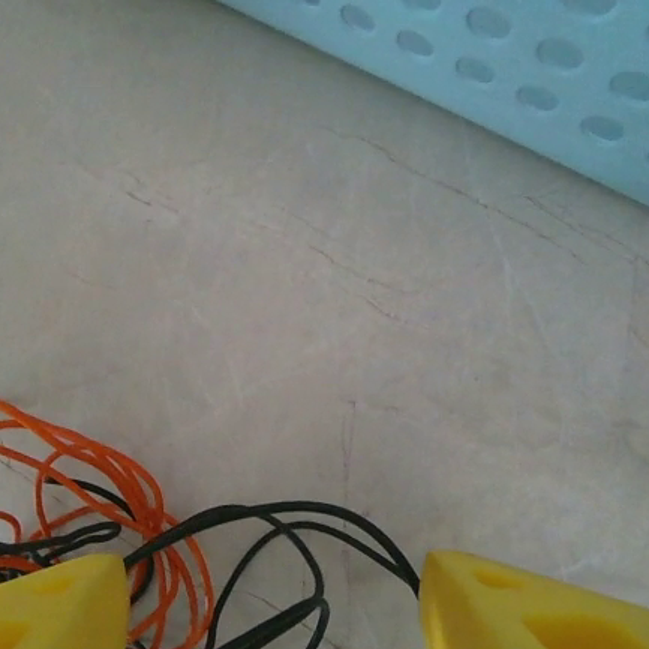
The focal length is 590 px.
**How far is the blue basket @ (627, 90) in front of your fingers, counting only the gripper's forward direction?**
51 millimeters

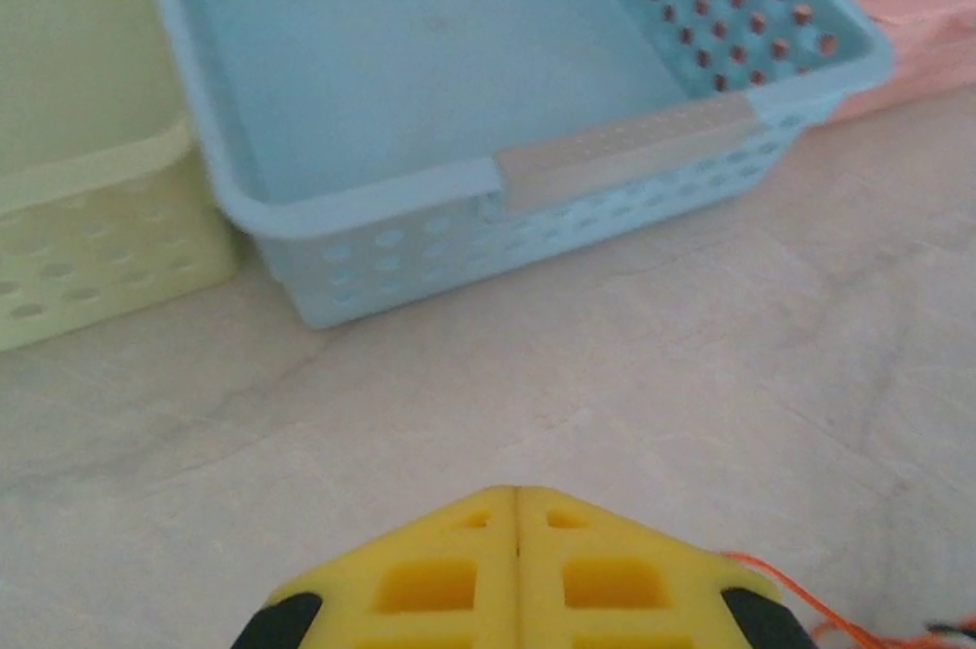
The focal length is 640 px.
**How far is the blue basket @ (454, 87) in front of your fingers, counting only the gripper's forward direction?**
219 millimeters

